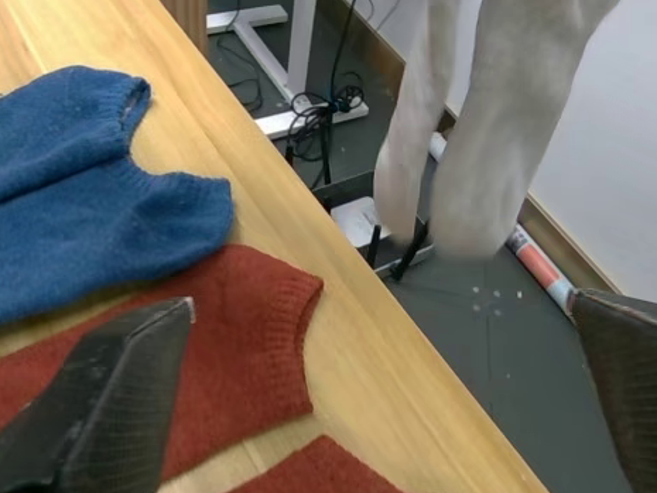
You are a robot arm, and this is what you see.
| the point at (187, 271) depth from viewpoint (centimetres) | 27.8 |
| z offset the point at (297, 123) from the point at (231, 372) (centimetres) | 101.9 |
| the point at (249, 424) z distance from camera (centimetres) | 23.8 |
| the point at (116, 201) camera depth (centimetres) | 28.7 |
| depth to the point at (175, 468) (centimetres) | 22.2 |
| measured depth of the point at (129, 375) (centimetres) | 7.3 |
